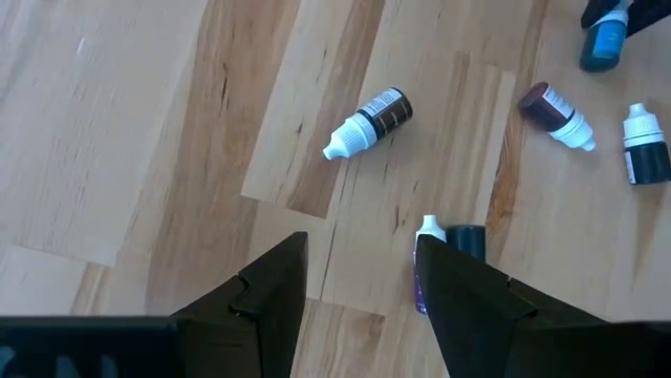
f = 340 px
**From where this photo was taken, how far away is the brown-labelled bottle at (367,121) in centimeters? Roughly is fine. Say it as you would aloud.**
Seventeen centimetres

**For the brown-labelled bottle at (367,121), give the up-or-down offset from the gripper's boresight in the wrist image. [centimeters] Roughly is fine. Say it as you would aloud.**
Three centimetres up

